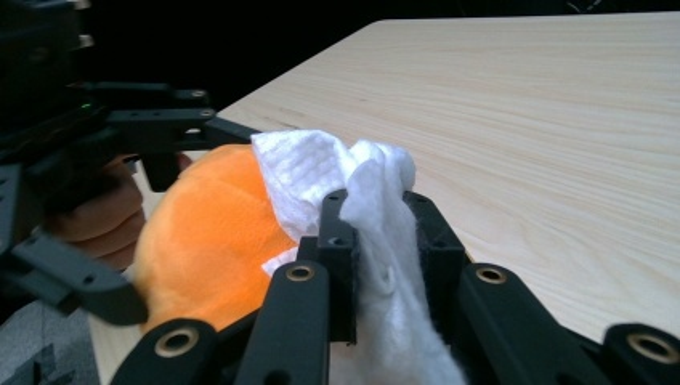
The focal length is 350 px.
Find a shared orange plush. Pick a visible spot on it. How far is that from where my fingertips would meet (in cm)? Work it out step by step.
Where the fingertips would meet: at (367, 212), depth: about 11.2 cm
Shared orange plush: at (214, 235), depth: about 10.1 cm
Forward = object depth - fingertip depth = 10.1 - 11.2 = -1.1 cm
Right of the fingertips: about -4.5 cm
Down from the fingertips: about 0.6 cm
Distance = sqrt(forward^2 + right^2 + down^2) = sqrt((-1.1)^2 + (-4.5)^2 + 0.6^2) = 4.7 cm
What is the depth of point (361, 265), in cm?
8.0
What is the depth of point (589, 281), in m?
0.180
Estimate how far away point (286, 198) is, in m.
0.105
